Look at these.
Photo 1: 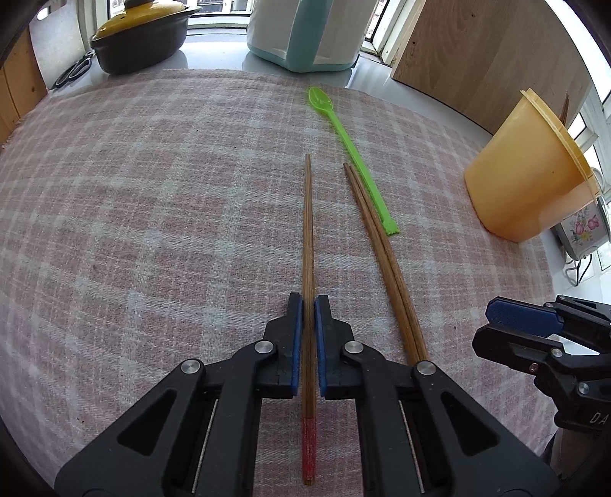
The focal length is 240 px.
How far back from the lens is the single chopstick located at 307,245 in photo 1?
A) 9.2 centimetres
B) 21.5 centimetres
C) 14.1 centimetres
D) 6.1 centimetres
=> C
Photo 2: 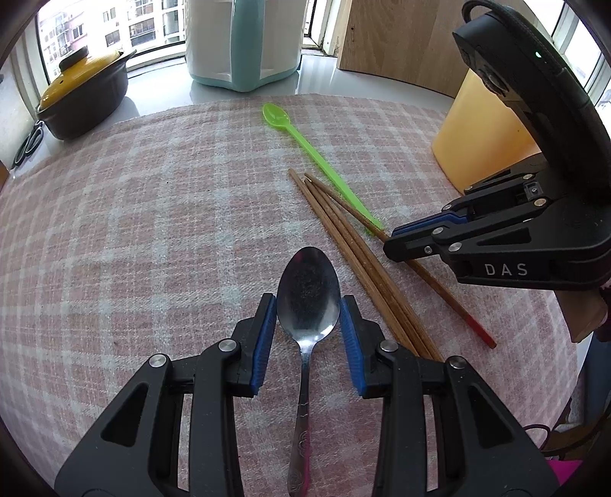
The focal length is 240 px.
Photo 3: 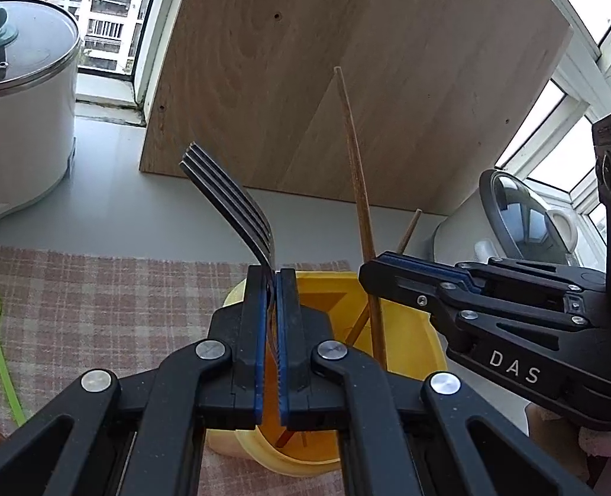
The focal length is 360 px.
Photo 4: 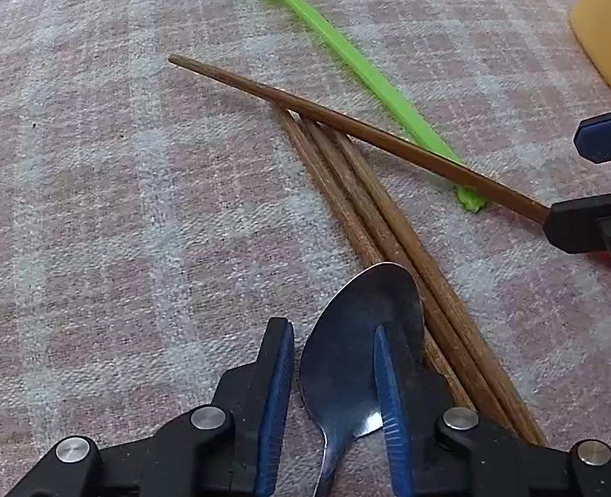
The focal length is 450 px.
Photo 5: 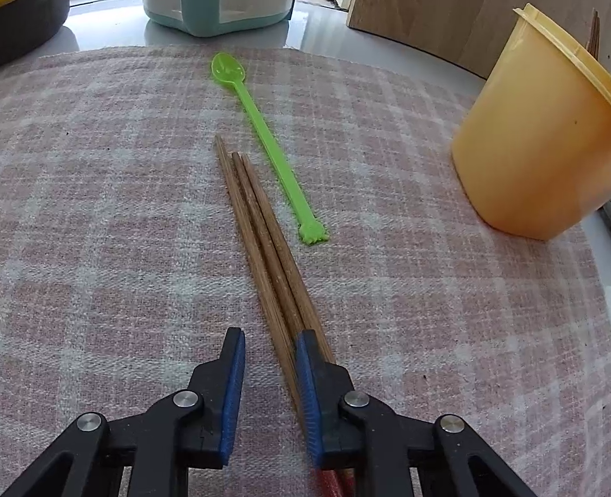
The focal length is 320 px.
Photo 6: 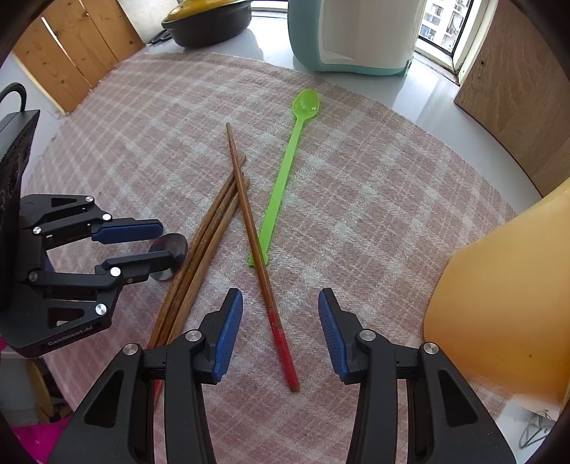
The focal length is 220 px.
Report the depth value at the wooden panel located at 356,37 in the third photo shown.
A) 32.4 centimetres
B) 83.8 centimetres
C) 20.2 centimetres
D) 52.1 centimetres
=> A
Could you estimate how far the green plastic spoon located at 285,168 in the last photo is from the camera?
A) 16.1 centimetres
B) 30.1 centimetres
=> A
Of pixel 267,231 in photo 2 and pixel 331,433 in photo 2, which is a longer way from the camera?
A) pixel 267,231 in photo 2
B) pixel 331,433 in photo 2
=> A
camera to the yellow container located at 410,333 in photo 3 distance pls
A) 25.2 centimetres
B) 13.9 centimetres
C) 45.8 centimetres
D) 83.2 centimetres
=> A
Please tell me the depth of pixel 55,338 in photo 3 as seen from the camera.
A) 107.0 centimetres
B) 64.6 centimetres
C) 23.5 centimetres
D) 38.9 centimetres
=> C
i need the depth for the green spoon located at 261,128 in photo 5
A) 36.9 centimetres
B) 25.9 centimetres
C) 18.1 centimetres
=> C
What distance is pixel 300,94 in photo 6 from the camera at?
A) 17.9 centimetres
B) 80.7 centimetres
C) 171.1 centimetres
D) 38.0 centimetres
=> A
